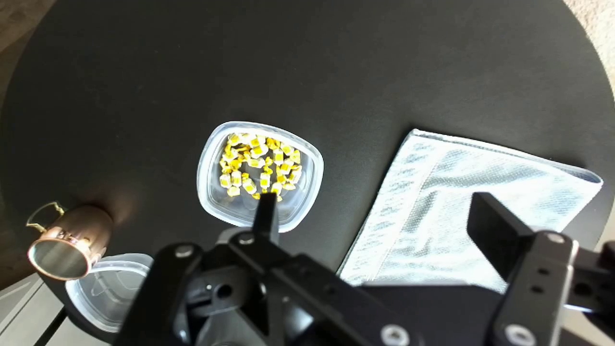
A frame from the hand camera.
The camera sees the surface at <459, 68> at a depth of 48.5 cm.
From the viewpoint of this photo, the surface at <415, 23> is 45.5 cm away.
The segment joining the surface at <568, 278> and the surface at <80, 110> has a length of 59.5 cm.
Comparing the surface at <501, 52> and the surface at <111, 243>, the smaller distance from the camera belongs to the surface at <501, 52>.
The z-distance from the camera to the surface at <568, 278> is 8.9 cm.
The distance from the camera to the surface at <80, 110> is 51.4 cm.
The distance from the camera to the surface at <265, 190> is 57.0 cm.
